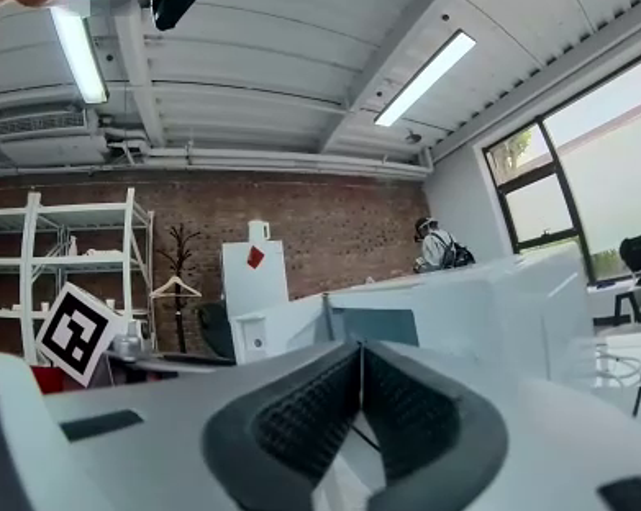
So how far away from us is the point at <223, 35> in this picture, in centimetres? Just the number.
140.3
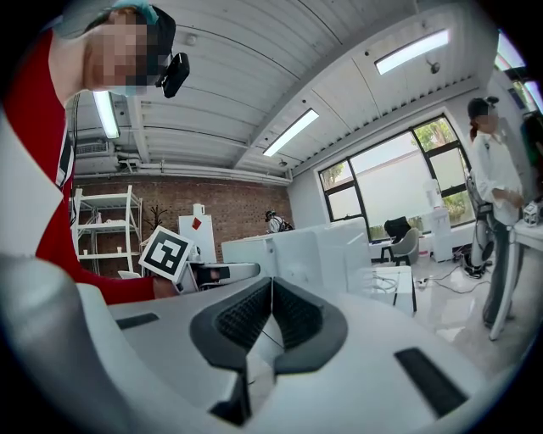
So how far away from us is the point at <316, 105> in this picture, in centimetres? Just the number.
164.4
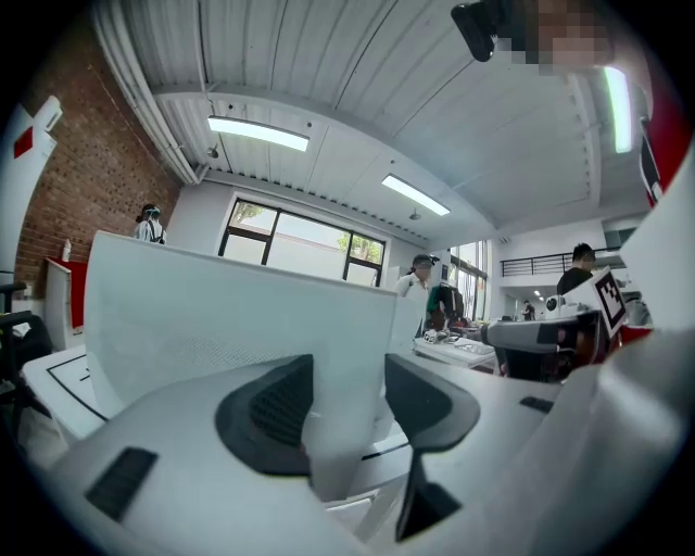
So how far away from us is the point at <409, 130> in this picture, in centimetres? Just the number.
139.7
